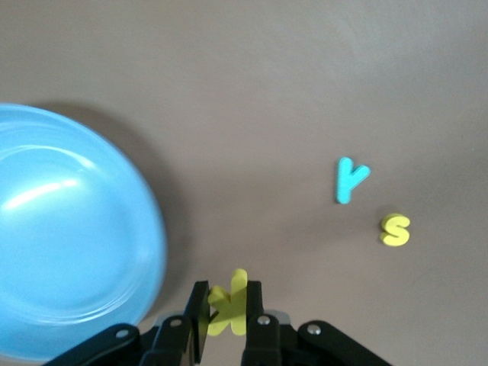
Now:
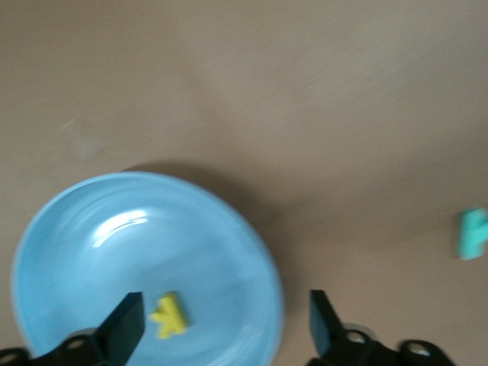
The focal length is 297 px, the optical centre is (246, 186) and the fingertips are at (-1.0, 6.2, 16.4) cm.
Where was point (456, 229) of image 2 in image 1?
[333, 176]
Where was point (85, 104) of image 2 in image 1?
out of view
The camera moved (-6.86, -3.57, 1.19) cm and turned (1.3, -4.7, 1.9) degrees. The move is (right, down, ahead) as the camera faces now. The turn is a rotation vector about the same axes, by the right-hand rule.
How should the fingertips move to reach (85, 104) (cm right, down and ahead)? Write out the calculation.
In image 1: out of view, so can't triangulate
Depth ≈ 21.3 cm
Right of the camera ≈ -11.7 cm
Down from the camera ≈ -5.9 cm
Offset = (right, down, depth) - fingertips = (-11.7, -5.9, 21.3) - (-1.0, 6.2, 16.4) = (-10.7, -12.1, 4.9) cm
Between the fingers? no
